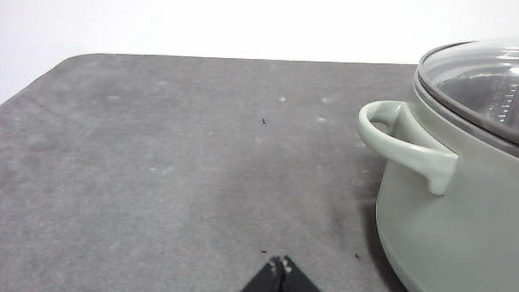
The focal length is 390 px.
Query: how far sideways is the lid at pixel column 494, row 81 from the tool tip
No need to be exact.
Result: That's 7 inches to the right.
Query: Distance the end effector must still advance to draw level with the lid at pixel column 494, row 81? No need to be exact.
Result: 8 inches more.
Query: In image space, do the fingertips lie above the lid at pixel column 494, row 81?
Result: No.
